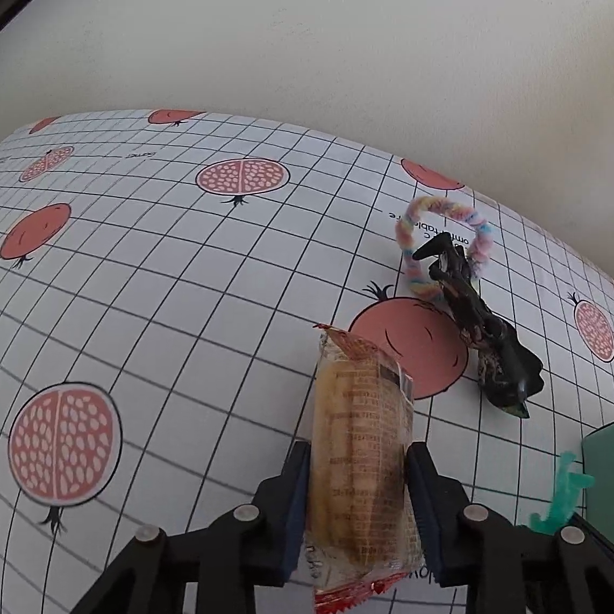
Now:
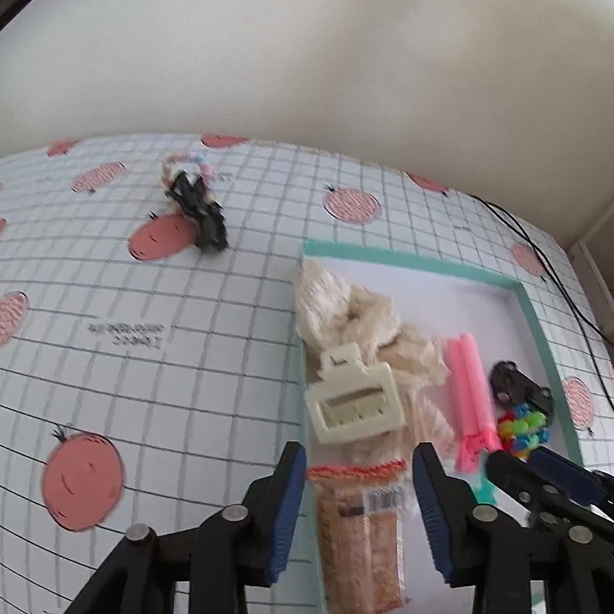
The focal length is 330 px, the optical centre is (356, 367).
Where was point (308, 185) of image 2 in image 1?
[555, 290]
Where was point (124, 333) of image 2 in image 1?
hidden
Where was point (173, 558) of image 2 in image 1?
on the gripper
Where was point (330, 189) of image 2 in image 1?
[574, 301]
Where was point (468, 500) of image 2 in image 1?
on the gripper
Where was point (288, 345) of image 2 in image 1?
hidden
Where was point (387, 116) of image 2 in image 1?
[605, 206]
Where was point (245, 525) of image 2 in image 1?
on the gripper
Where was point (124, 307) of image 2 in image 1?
hidden
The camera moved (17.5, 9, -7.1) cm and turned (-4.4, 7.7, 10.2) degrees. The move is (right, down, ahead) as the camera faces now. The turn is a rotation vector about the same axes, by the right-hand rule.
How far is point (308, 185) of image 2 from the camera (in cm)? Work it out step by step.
Match in image 1: (555, 290)
Lens distortion: too large to triangulate
Estimated depth ≈ 32.5 cm
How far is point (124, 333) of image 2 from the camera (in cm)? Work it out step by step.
Match in image 1: hidden, so can't triangulate
Estimated depth ≈ 19.6 cm
